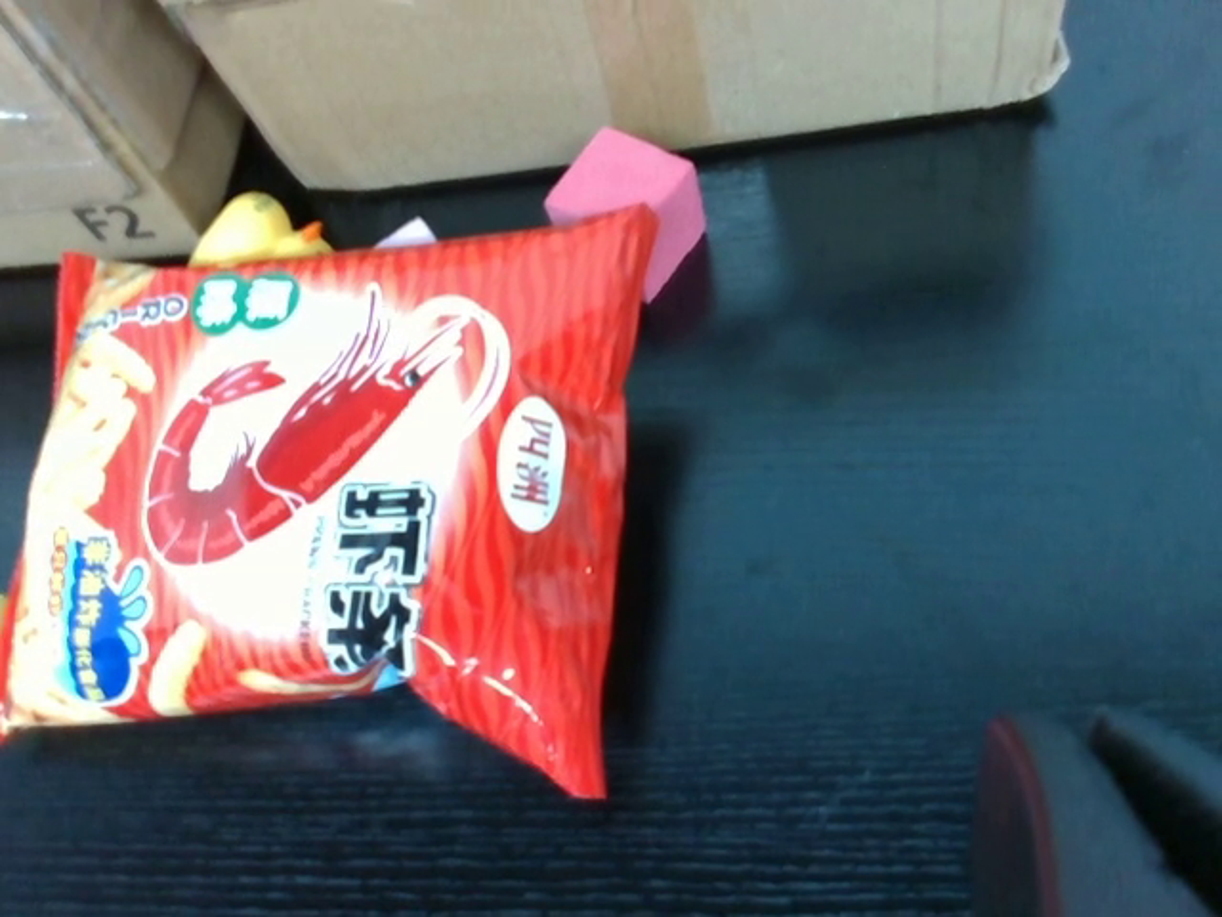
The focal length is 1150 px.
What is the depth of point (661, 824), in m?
0.319
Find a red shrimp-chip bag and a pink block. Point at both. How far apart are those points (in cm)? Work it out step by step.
Red shrimp-chip bag: at (329, 476), depth ≈ 30.6 cm
Pink block: at (621, 170), depth ≈ 38.1 cm
Offset in the image plane ≈ 12.8 cm
Depth offset = 38.1 - 30.6 = 7.5 cm
Distance = sqrt(offset in the image plane^2 + depth offset^2) = sqrt(12.8^2 + 7.5^2) = 14.8 cm
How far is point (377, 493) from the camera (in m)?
0.301
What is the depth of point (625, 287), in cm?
32.1
